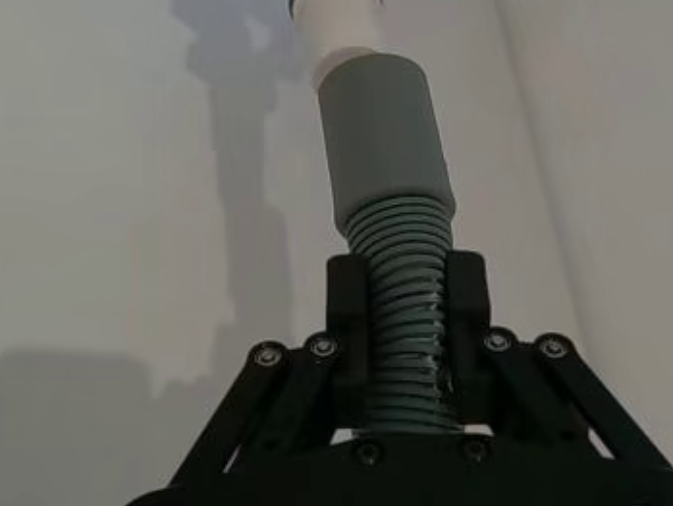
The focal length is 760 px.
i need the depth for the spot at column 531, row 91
Approximately 76.8 cm.

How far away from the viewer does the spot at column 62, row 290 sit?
Approximately 25.2 cm.

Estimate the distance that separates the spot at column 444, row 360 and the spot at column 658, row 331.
Approximately 51.6 cm.

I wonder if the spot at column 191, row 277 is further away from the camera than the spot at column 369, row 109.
Yes.

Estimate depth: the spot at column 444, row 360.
Approximately 16.0 cm.

